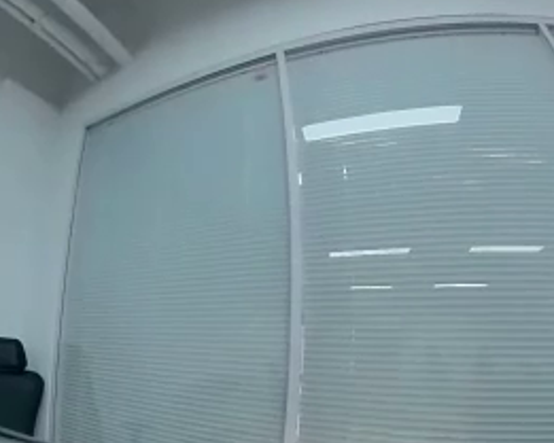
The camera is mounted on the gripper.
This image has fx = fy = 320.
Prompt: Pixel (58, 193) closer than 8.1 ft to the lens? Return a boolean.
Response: true

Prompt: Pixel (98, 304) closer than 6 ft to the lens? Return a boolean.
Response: true

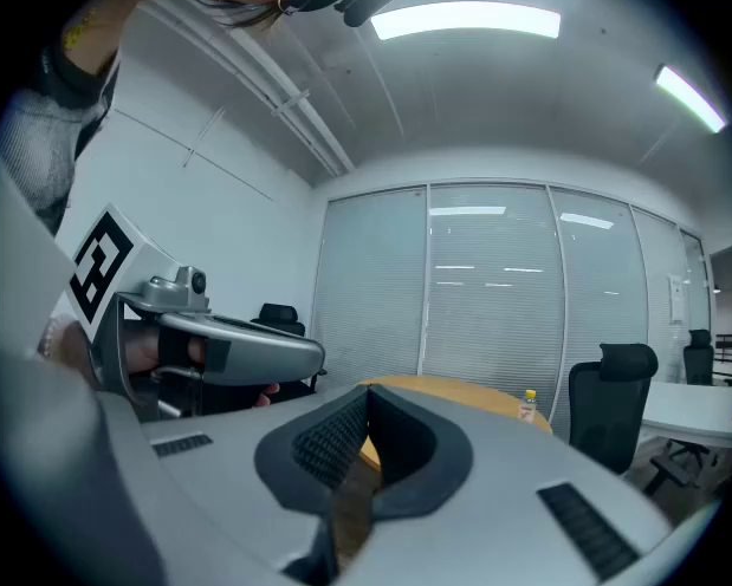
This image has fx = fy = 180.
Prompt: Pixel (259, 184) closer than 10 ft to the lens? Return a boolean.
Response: true

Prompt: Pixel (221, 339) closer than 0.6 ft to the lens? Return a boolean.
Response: true

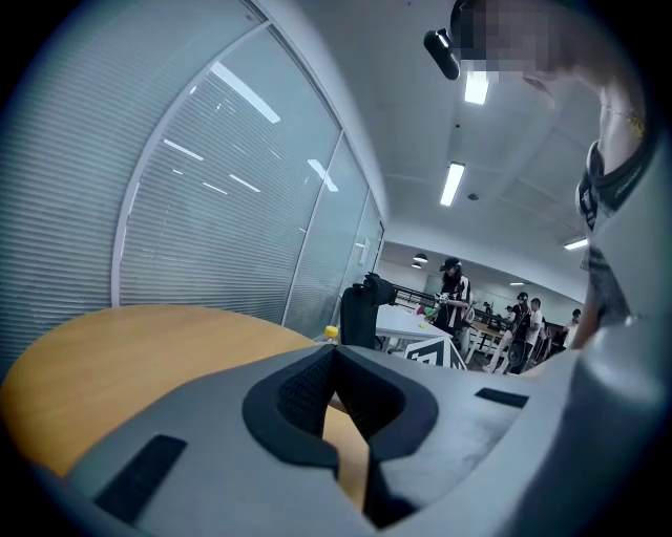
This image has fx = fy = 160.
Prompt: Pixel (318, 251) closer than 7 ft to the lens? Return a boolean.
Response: true

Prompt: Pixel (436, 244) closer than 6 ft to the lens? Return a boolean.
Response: false

